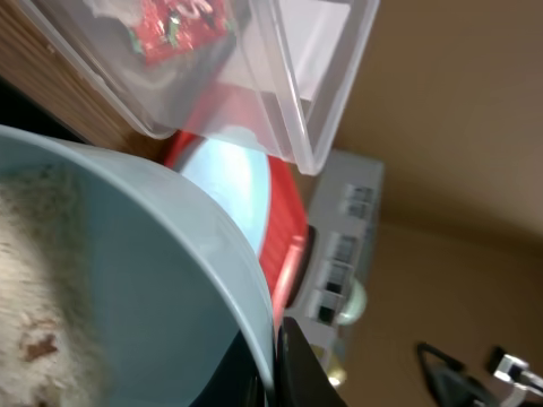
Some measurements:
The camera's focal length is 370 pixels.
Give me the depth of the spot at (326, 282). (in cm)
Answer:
59.4 cm
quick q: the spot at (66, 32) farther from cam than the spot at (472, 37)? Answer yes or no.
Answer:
no
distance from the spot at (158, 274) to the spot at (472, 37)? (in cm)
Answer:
50.8 cm
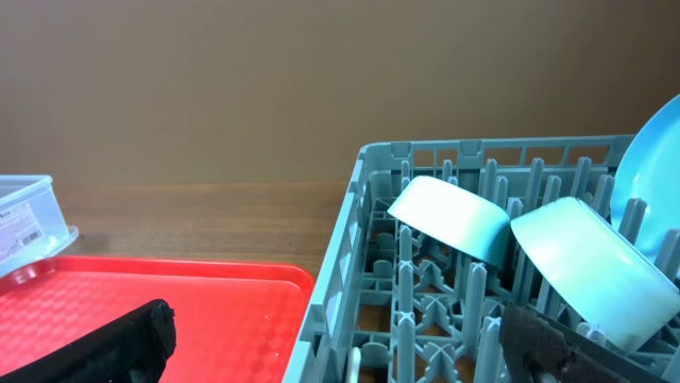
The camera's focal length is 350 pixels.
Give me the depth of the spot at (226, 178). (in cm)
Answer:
69.1 cm
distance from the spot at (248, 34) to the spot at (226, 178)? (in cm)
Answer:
27.3 cm
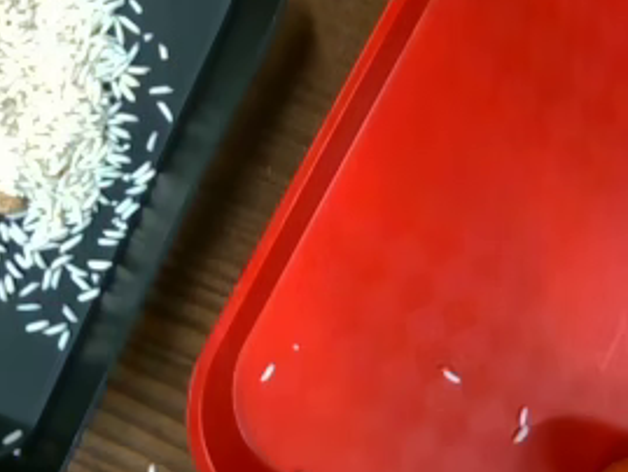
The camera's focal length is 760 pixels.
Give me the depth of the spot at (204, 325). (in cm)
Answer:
23.5 cm
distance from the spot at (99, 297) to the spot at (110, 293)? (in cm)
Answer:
0.4 cm
